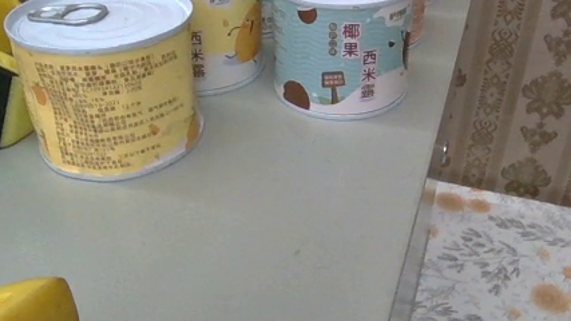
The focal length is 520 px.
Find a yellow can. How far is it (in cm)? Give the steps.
Position in the image: (100, 48)
Edge pixels: (26, 89), (191, 74)
Apparent size = √((191 - 26)² + (89 - 74)²) = 166 px
Real size ≈ 6.4 cm
Depth = focal length · real size / apparent size = 520 · 6.4 / 166 = 20.0 cm
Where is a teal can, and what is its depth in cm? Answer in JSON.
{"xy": [341, 7], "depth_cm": 23.5}
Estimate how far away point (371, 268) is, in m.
0.184
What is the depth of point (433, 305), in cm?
58.3
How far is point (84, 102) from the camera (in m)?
0.200
